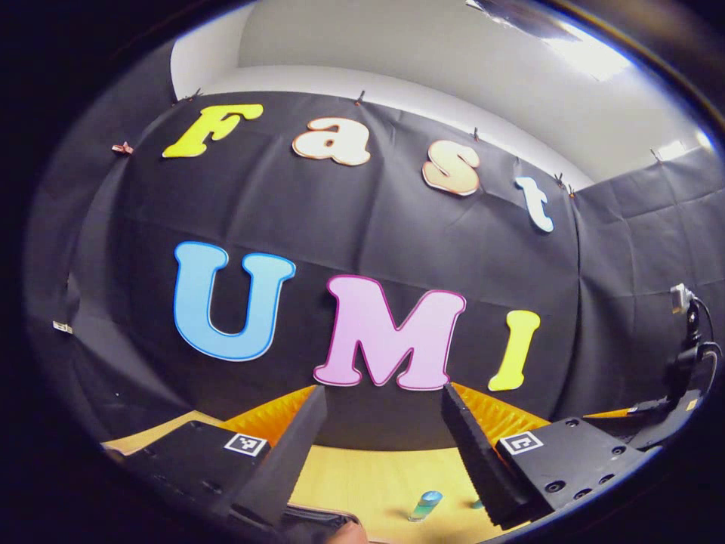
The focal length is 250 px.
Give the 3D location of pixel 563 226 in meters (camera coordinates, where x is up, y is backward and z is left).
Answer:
(0.212, -0.691, -0.778)

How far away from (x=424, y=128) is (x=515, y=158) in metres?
0.404

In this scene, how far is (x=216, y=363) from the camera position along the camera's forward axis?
1.708 feet

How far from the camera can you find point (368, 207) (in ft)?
2.094

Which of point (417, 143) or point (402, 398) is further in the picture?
point (417, 143)

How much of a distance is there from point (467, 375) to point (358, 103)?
1.144m

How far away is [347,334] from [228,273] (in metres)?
0.344

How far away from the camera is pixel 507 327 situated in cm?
58.3

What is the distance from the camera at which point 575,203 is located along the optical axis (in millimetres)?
737

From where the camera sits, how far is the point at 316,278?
0.580 m

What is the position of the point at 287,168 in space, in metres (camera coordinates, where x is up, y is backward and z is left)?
(0.347, -0.633, 0.228)

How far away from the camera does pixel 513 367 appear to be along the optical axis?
565 mm

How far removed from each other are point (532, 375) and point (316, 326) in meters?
0.705

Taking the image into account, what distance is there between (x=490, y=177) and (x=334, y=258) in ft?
2.046

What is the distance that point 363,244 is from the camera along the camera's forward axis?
0.611 metres

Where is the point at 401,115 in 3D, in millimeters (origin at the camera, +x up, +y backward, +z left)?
(727, -788, -142)

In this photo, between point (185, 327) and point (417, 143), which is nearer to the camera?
point (185, 327)

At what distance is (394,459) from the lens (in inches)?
20.35

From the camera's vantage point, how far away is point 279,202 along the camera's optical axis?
60.7 cm

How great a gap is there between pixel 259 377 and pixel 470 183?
894 millimetres
